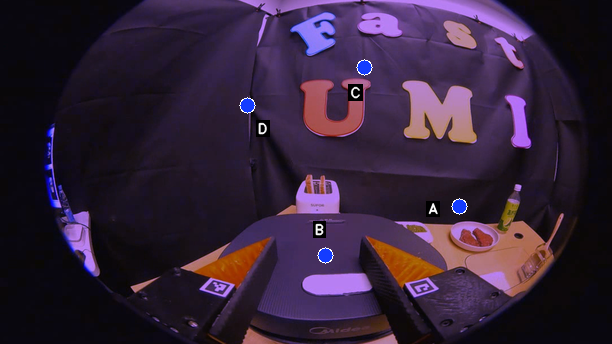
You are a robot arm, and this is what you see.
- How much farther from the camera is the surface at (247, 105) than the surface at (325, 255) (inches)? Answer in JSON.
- {"answer_in": 25.7}
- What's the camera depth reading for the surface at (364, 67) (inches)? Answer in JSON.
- {"answer_in": 25.6}
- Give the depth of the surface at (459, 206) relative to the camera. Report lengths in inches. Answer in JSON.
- {"answer_in": 21.4}
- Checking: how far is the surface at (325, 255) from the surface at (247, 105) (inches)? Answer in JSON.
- {"answer_in": 33.9}
